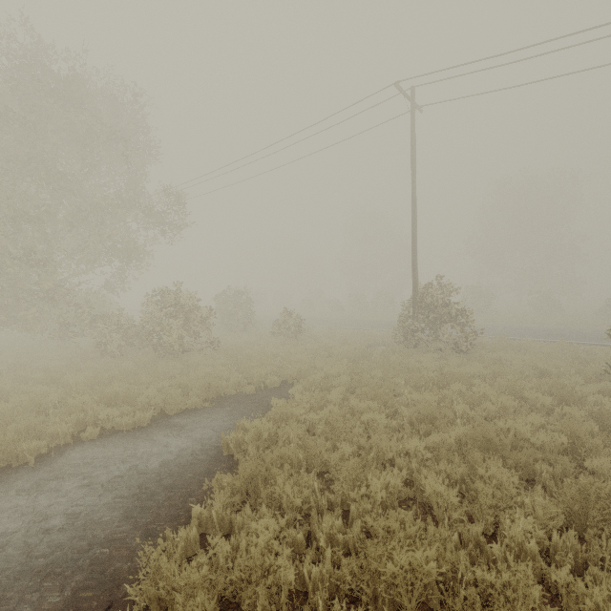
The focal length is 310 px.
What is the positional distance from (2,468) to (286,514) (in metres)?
5.73

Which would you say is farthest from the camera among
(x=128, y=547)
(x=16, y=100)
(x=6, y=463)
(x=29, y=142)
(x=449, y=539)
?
(x=16, y=100)

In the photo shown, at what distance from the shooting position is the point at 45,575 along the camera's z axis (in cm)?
361

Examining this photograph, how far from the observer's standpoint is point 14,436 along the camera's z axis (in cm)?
604

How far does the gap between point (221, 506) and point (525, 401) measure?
823 centimetres

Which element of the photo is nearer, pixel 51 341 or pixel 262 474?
pixel 262 474

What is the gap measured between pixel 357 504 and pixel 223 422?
15.0ft

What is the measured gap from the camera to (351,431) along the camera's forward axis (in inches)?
264

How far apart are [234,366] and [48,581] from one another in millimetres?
8357

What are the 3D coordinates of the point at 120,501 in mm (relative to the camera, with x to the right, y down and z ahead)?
(-2950, 3133, 4879)

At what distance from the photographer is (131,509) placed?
15.4ft

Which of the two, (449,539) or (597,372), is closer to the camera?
(449,539)

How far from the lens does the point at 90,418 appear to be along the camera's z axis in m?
7.27

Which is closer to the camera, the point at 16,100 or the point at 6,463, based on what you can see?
the point at 6,463

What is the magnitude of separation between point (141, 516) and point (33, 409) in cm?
533

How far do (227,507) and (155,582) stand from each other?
1124 mm

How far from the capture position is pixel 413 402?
312 inches

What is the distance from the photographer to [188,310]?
14258mm

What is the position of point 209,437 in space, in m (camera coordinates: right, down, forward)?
(-2.18, 3.01, 6.96)

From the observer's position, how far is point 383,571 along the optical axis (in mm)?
3059

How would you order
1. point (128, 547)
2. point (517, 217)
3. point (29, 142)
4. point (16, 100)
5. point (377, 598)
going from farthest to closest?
point (517, 217) → point (16, 100) → point (29, 142) → point (128, 547) → point (377, 598)

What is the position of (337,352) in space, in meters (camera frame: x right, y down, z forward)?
(1.43, 2.11, 13.66)
